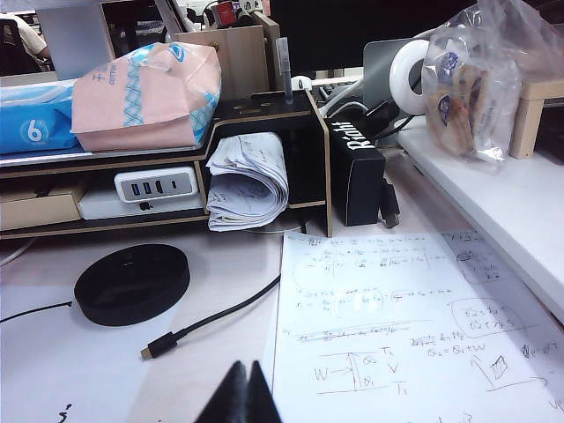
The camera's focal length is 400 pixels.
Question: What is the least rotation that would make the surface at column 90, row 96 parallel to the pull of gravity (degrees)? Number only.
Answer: 42

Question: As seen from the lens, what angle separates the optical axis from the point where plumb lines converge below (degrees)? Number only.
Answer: 61

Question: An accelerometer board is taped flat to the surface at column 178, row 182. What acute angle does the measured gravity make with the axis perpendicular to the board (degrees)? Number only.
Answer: 81

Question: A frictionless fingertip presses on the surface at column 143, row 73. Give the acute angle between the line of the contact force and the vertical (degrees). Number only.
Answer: 33

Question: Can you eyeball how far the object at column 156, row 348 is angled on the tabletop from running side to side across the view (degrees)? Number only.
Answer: 16

